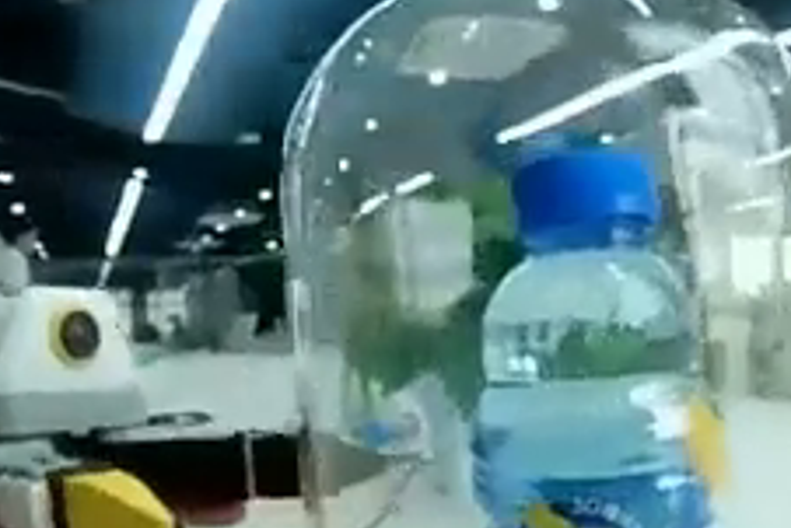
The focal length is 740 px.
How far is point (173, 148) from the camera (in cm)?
535.5
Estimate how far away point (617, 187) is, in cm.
18.8
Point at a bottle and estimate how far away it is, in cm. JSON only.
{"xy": [586, 477], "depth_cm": 17.4}
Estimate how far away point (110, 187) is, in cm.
532.8
